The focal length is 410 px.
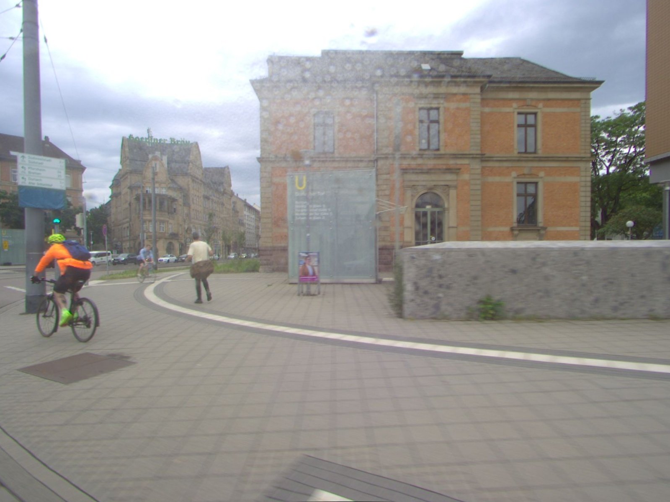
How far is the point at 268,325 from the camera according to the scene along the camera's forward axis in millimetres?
7622

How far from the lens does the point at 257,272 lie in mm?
24222

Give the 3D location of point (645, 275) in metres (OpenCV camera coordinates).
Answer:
(5.57, 0.43, 7.28)

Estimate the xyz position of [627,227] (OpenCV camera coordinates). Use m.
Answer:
(22.84, -1.78, 31.79)

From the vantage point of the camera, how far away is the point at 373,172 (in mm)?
15569

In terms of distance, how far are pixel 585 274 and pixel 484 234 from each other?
706 inches

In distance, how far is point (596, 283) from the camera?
7380 millimetres

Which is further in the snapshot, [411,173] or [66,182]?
[411,173]

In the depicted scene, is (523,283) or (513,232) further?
(513,232)

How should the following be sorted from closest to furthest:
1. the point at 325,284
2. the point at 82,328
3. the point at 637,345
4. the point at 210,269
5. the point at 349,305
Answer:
the point at 637,345, the point at 82,328, the point at 349,305, the point at 210,269, the point at 325,284

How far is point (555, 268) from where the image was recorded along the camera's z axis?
748 centimetres

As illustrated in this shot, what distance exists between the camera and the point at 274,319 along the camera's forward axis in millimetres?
8194

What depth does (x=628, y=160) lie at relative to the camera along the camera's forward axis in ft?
172

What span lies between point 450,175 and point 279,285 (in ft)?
43.5

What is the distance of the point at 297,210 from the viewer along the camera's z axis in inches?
625

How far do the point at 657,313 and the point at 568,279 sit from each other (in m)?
1.61

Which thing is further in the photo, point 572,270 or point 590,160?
point 590,160

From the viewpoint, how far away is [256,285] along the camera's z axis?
15.6m

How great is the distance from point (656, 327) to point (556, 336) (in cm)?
201

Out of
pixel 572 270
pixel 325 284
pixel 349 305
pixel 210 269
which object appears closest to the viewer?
pixel 572 270

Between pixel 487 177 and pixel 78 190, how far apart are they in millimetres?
70574

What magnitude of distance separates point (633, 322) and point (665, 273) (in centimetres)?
109

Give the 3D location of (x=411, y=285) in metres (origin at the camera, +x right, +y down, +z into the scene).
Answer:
(1.46, 0.63, 7.84)
